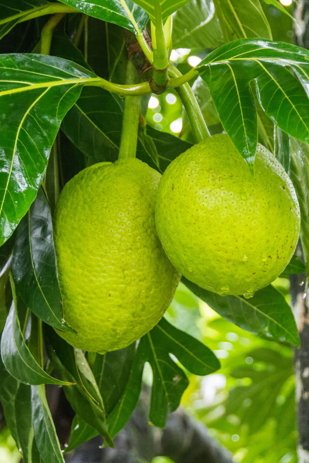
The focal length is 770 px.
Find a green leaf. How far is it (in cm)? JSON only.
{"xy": [38, 265], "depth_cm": 75.2}
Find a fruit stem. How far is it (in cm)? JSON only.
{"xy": [130, 116], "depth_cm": 81.4}
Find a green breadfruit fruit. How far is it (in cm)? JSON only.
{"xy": [111, 256], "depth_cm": 73.0}
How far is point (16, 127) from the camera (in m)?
0.66
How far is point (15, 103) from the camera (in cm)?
67.2
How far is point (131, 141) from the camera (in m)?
0.81
